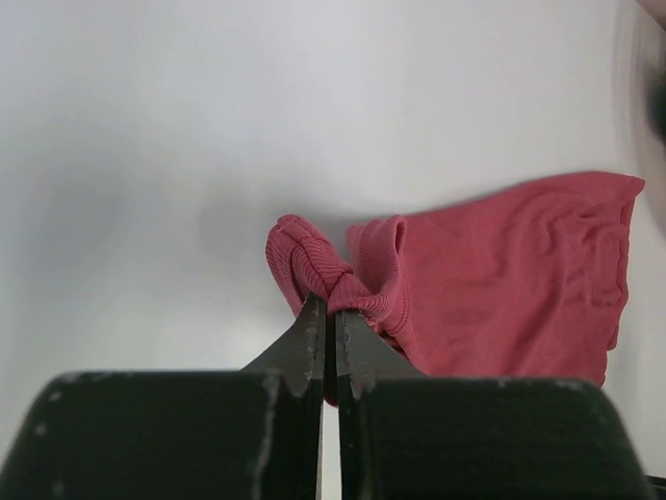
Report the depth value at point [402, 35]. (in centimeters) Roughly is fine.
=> About 33 cm
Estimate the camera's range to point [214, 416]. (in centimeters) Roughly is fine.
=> About 3 cm
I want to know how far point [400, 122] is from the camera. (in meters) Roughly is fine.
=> About 0.32 m
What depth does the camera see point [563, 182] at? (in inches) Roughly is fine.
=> About 16 in
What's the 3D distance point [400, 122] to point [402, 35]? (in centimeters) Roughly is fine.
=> About 7 cm
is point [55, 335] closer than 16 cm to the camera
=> No
